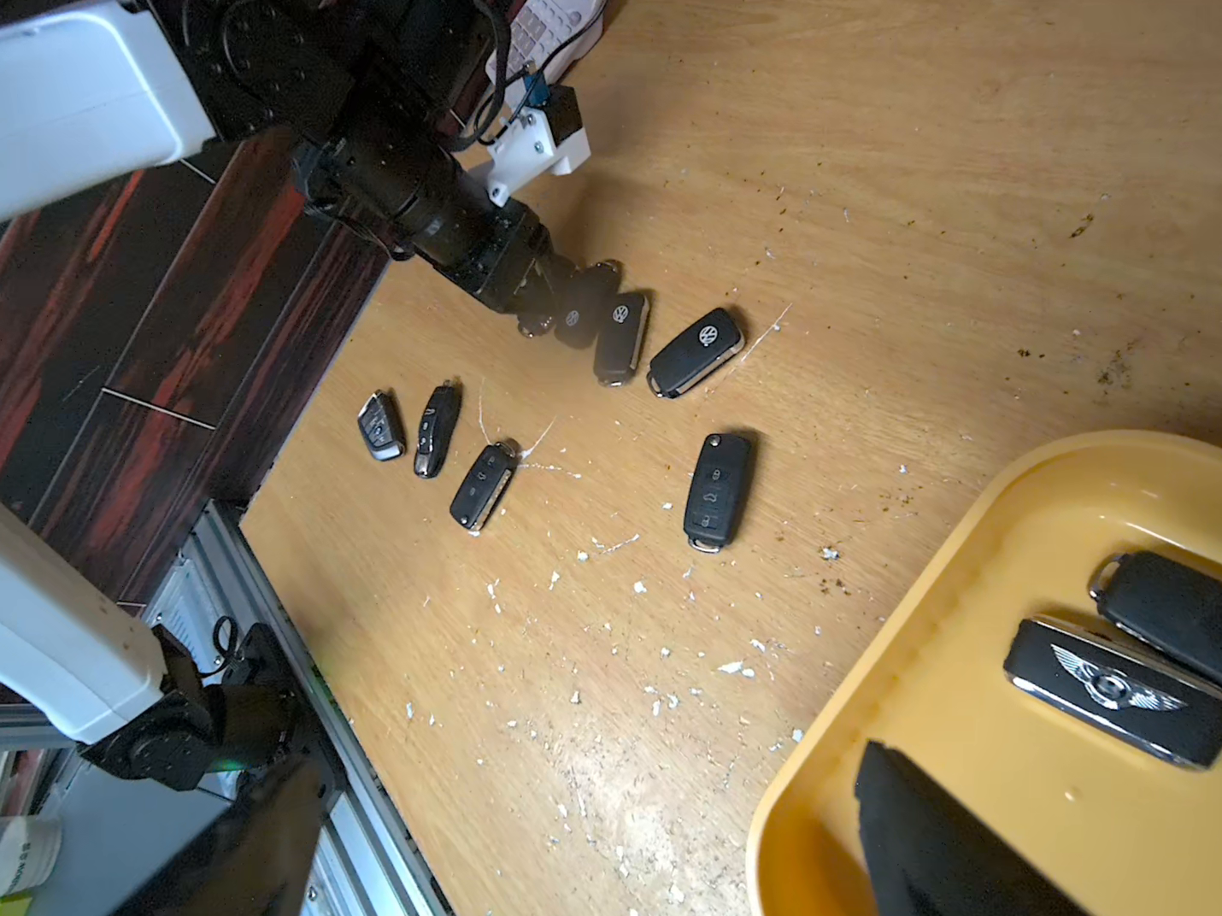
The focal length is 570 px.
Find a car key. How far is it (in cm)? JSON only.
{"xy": [709, 340], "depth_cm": 38.0}
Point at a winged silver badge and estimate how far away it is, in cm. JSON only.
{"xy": [1113, 689], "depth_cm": 22.7}
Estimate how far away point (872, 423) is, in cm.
32.7
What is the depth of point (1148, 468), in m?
0.227
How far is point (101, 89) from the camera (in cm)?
24.3
